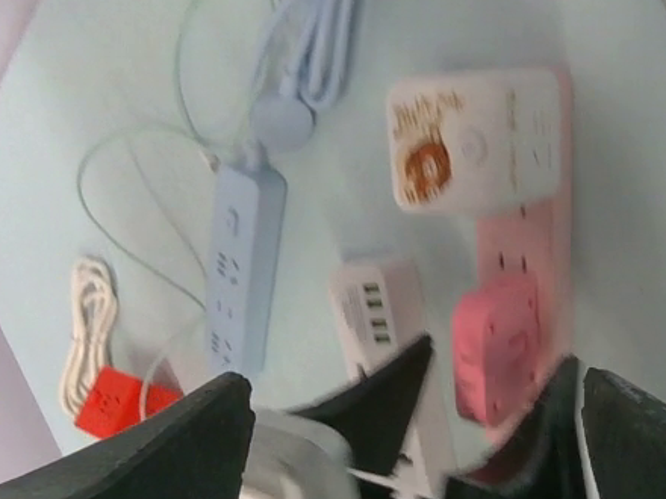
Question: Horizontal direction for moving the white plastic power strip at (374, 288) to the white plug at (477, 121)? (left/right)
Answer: right

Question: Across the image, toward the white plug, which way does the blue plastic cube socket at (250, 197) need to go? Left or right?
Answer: right

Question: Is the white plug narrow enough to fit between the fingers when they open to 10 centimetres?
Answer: yes

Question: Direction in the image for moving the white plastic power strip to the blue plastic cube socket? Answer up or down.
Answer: up

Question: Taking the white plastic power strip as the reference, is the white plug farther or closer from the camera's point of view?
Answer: closer

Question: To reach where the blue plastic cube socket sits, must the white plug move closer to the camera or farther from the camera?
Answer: farther

